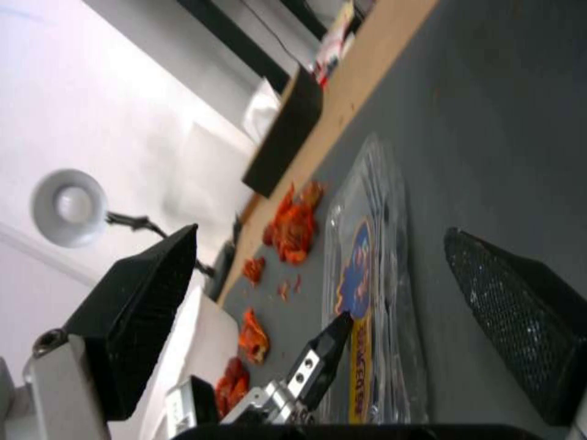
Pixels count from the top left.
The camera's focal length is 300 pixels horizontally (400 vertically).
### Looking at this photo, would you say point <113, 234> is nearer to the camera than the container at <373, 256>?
no

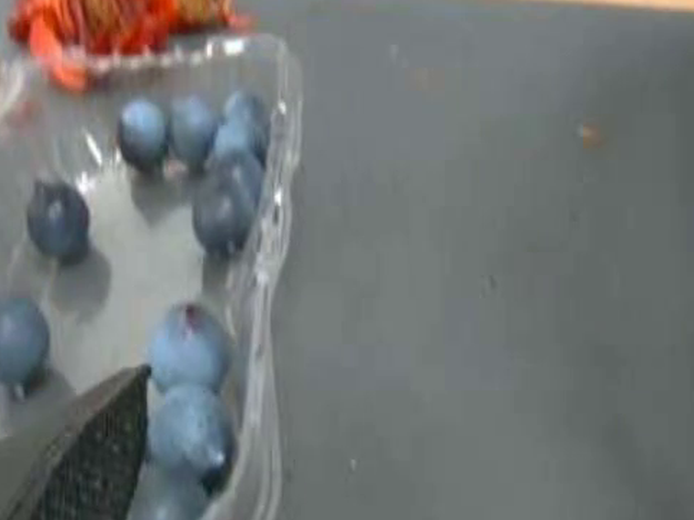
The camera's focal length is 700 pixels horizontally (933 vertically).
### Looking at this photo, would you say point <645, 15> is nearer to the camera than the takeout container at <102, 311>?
no

